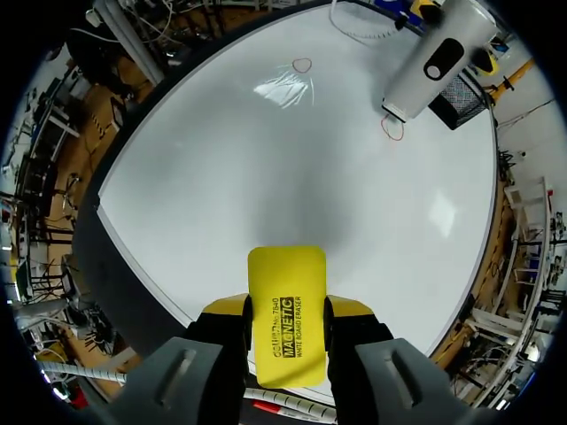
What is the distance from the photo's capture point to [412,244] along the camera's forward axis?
186 mm

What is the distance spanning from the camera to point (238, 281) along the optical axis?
18.1 cm

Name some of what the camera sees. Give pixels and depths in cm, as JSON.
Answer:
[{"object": "yellow eraser", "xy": [285, 283], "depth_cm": 10.3}]

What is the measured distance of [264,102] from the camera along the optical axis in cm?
20.3

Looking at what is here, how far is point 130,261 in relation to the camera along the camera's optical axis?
0.180 metres

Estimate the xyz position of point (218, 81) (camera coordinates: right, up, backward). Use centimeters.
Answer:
(-10.3, 20.1, -20.9)

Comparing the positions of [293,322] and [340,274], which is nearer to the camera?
[293,322]

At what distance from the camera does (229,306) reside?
3.27 inches

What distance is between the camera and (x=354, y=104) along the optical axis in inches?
8.07

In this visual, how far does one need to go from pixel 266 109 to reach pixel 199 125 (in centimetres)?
8.8

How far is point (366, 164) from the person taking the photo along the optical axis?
0.642 feet

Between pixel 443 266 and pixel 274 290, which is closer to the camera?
pixel 274 290

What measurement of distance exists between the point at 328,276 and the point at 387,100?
0.216 m

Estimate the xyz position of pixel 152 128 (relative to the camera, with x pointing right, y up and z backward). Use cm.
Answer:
(-20.1, 13.0, -20.1)

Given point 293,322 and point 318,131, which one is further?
point 318,131

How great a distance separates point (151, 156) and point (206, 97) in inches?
4.37

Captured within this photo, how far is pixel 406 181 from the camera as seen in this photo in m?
0.194

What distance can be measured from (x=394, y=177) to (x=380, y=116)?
0.089 meters
